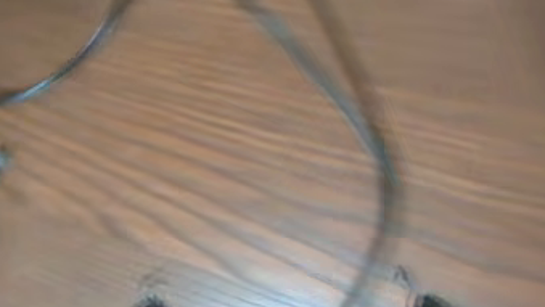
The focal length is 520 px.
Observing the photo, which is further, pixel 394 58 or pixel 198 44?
pixel 198 44

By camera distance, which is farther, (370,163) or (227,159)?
(227,159)

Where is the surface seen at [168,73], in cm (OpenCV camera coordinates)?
(-6.7, -5.1, 33.7)

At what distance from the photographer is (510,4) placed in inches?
10.63

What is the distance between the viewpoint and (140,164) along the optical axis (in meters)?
0.337

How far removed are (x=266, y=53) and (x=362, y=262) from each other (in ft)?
0.440

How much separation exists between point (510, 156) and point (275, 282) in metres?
0.144

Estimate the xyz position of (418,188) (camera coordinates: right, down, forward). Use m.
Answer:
(0.078, 0.019, 0.277)

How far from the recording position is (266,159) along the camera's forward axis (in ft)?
1.011

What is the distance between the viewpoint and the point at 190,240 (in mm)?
320

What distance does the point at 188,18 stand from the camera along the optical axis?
1.099 ft

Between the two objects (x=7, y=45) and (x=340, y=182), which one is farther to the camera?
(x=7, y=45)

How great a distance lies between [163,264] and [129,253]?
0.026m

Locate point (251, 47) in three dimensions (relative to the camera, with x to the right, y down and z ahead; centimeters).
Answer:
(-1.3, -6.4, 31.8)

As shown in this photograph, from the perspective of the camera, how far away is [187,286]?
318 mm

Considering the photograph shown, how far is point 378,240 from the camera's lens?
0.282 meters

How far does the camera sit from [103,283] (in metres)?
0.339

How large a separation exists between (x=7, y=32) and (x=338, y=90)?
256 millimetres

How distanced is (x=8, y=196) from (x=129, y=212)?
0.339 feet

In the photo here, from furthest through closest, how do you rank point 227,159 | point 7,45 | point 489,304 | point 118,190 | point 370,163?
point 7,45
point 118,190
point 227,159
point 370,163
point 489,304

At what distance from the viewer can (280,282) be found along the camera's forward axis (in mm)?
298

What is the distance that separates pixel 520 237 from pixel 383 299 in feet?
0.251

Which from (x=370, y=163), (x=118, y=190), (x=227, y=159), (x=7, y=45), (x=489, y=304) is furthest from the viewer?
(x=7, y=45)
